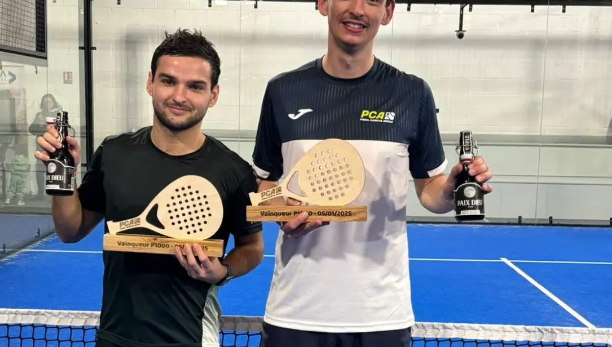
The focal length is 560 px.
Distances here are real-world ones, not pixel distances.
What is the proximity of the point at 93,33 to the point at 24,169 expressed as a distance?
2794 millimetres

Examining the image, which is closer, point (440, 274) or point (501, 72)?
point (440, 274)

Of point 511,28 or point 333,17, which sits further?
point 511,28

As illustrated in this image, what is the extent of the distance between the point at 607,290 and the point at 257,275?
136 inches

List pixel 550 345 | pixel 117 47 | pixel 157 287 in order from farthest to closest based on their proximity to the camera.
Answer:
pixel 117 47
pixel 550 345
pixel 157 287

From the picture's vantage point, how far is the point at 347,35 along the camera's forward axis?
1789 millimetres

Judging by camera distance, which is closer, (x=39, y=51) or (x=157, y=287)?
(x=157, y=287)

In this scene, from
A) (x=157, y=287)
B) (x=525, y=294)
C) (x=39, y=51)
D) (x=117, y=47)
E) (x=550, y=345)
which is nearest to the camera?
(x=157, y=287)

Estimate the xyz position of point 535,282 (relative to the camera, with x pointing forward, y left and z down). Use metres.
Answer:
(5.90, -2.33, 1.11)

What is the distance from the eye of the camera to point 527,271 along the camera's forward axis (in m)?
6.32

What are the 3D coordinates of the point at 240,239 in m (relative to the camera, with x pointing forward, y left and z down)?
(1.97, 0.23, 0.23)

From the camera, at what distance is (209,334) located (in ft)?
6.00

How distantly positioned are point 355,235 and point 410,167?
1.24ft

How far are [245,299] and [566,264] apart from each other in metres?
3.93

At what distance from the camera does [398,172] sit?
187 cm

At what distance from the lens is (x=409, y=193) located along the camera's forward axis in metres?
9.37

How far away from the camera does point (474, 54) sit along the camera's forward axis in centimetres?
936

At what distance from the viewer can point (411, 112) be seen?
6.26 ft

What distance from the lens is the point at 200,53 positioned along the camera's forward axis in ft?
6.03

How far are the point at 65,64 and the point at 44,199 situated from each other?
2.03m

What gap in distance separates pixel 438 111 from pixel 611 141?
113 inches

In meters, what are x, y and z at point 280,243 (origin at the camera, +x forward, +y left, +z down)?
(1.88, 0.09, 0.23)

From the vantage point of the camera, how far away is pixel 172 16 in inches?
343
